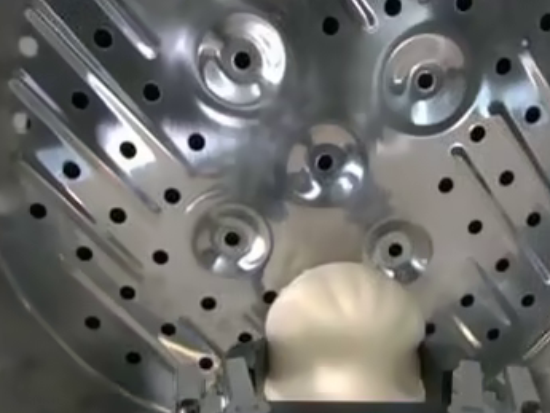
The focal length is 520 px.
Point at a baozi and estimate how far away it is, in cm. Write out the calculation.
Position in the image: (343, 327)
Edge pixels: (265, 331), (423, 331)
Size in pixels = 423 - 265 = 158 px
True size ≈ 6.9 cm
Depth = focal length * true size / size in pixels = 520 * 6.9 / 158 = 22.7 cm
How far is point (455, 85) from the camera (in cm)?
21.0
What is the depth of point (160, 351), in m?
0.241
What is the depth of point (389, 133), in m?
0.215
